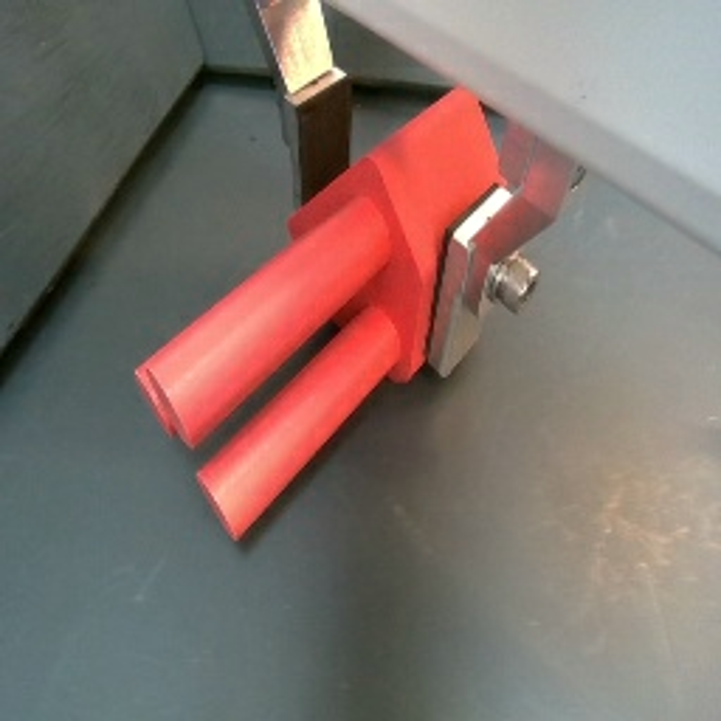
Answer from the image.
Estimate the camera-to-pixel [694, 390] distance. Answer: About 5.5in
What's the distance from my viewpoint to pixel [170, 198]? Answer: About 7.7in
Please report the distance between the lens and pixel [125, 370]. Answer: About 5.8in
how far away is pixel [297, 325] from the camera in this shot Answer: About 4.3in
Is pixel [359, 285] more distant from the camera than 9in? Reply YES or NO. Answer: NO
